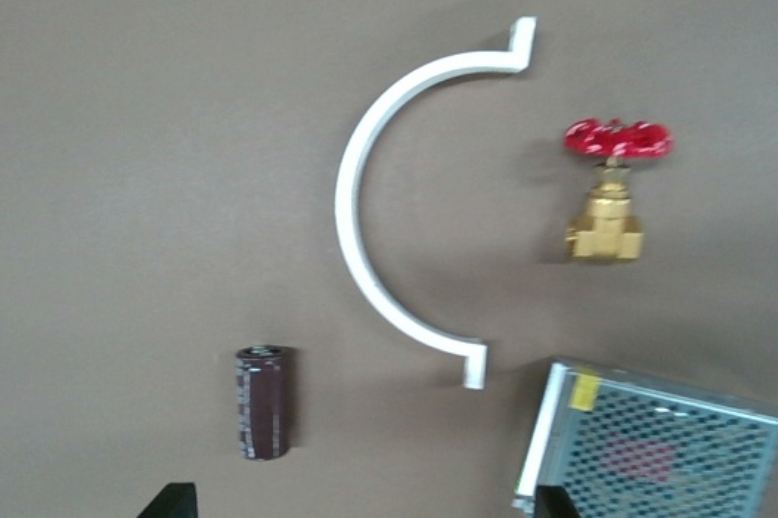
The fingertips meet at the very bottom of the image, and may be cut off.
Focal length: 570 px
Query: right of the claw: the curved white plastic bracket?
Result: yes
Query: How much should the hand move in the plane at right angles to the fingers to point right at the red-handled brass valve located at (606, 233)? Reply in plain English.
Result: Slide 11.8 centimetres to the right and 8.5 centimetres up.
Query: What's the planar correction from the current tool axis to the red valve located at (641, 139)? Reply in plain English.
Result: The sideways and vertical offset from the gripper's axis to the red valve located at (641, 139) is 12.7 centimetres to the right and 13.0 centimetres up.
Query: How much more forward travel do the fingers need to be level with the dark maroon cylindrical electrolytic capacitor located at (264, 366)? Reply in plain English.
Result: Roughly 16.0 centimetres.
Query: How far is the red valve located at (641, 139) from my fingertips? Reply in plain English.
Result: Around 22.0 centimetres, I'd say.
